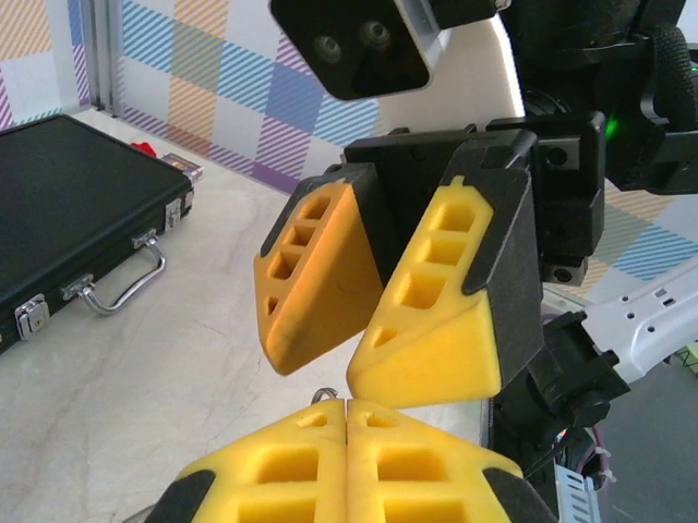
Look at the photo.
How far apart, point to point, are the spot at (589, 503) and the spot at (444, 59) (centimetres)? Approximately 48.2 centimetres.
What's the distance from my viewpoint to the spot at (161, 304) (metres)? I'd estimate 0.458 metres.
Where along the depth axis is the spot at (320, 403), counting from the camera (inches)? Approximately 3.4 inches.
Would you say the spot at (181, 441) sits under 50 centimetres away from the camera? yes
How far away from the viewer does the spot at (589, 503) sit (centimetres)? Approximately 43.3 centimetres.
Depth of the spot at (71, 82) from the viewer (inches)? About 27.5 inches.
